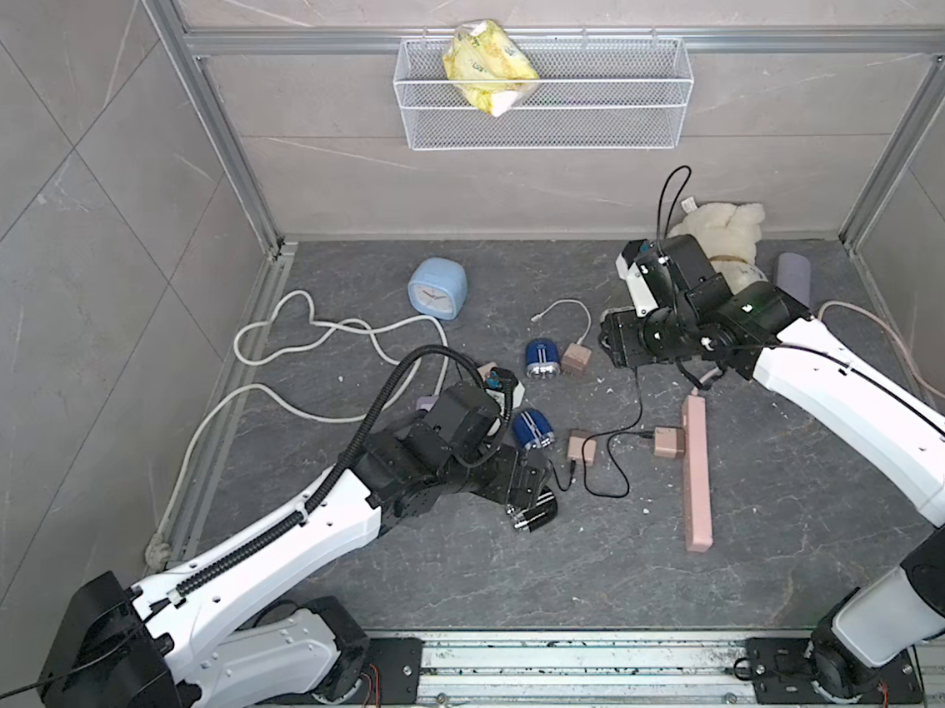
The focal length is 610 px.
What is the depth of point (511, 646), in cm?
78.4
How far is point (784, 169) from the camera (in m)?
1.142
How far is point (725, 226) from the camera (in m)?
1.117
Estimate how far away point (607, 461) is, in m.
0.932
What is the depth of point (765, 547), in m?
0.851
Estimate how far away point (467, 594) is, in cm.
81.7
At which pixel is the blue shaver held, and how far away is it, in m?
(543, 358), 1.013 m
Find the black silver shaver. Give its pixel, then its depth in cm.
(546, 506), 85.8 cm
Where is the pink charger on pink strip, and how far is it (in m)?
(669, 442), 0.927 m
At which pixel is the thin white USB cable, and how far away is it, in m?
(537, 316), 1.092 m
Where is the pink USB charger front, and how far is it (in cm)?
(576, 356), 102.5 cm
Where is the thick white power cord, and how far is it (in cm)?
(292, 408), 96.9 cm
